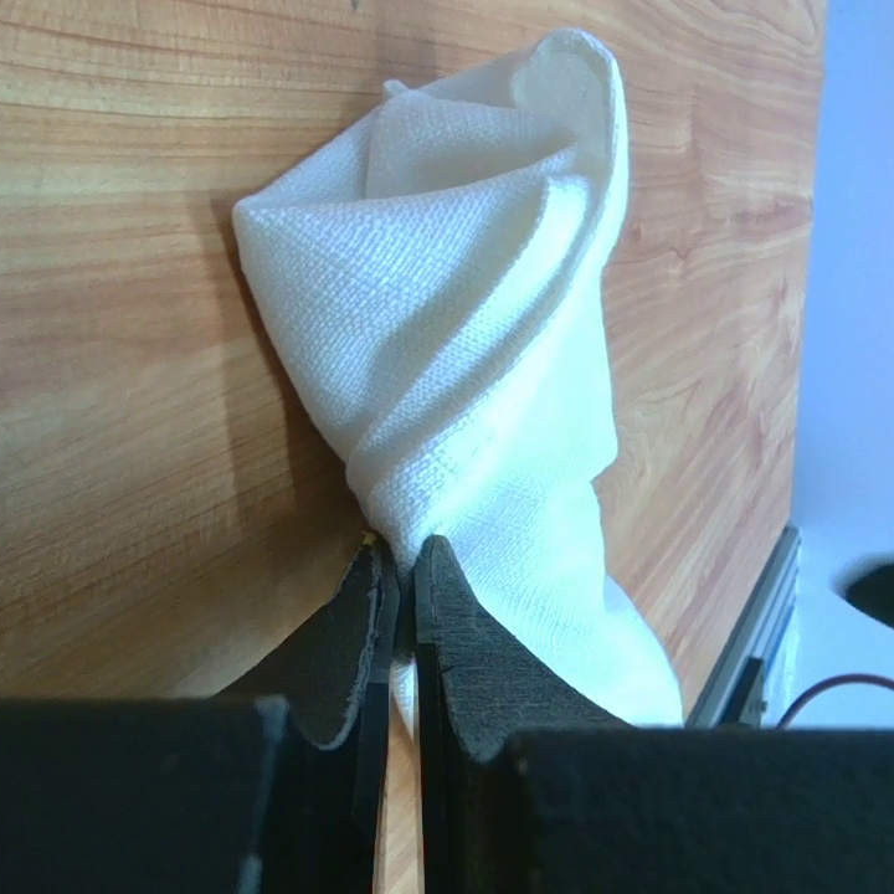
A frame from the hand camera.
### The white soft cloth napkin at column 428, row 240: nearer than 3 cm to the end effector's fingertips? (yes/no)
No.

